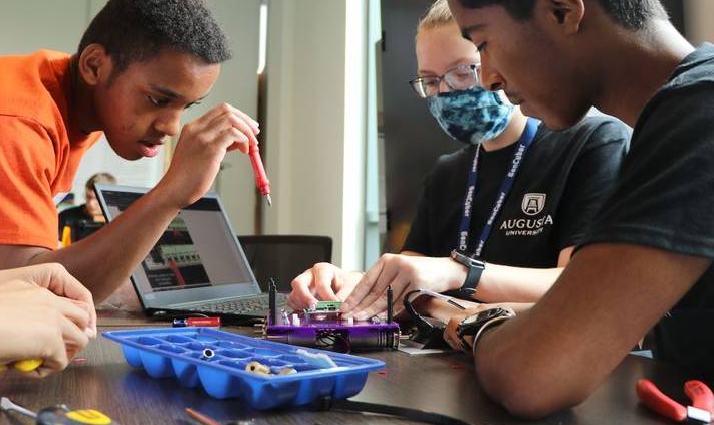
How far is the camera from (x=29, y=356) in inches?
24.7

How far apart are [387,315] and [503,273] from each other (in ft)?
1.12

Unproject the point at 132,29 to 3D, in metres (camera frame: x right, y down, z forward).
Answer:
(-0.48, -0.39, 1.48)

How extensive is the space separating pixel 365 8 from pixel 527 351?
10.7ft

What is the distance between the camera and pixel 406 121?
272 cm

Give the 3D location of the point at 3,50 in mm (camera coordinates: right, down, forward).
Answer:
(-2489, -1140, 4792)

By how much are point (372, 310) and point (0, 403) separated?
60cm

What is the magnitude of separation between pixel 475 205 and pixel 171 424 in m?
1.23

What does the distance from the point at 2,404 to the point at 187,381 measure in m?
0.17

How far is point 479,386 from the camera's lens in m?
0.79

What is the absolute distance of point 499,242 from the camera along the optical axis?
1.57 m

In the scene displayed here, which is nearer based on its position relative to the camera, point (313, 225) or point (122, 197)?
point (122, 197)

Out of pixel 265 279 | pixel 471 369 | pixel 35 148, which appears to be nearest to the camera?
pixel 471 369

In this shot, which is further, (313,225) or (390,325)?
(313,225)

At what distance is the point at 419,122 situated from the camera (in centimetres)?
268

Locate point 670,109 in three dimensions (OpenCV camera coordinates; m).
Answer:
(0.30, -0.10, 0.71)

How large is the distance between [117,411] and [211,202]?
1.22 metres

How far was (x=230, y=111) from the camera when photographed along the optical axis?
1.32m

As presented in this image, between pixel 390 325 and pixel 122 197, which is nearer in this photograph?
pixel 390 325

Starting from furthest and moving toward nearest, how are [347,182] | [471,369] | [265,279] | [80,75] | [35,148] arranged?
1. [347,182]
2. [265,279]
3. [80,75]
4. [35,148]
5. [471,369]

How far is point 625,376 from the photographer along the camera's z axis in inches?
34.3

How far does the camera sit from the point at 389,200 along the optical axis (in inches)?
110

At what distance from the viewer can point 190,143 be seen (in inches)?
50.8
